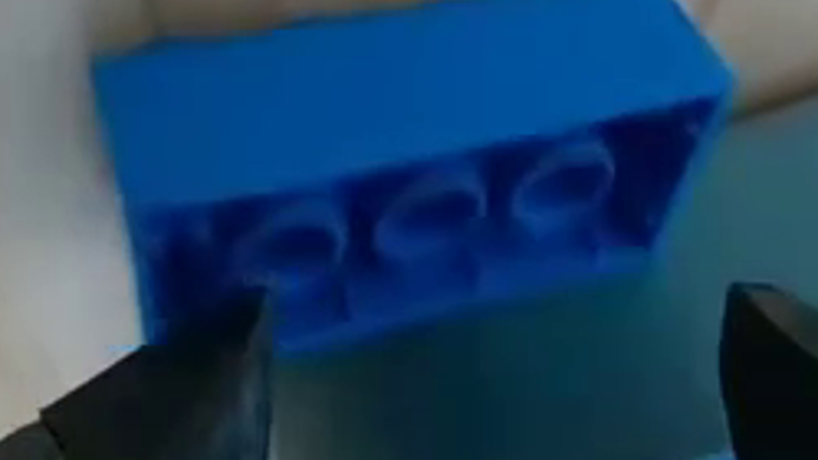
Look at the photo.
**How wide does the blue studded plastic brick measure (cm)? Answer in a sentence.**
The width of the blue studded plastic brick is 3.5 centimeters.

**Give me the longest visible dimension of the blue studded plastic brick. (in cm) Answer in a sentence.**
The overall length of the blue studded plastic brick works out to 6.3 centimeters.

**Give the depth of the blue studded plastic brick relative to the camera. (in cm) Answer in a sentence.**
The distance between the lens and the blue studded plastic brick is 10.5 centimeters.

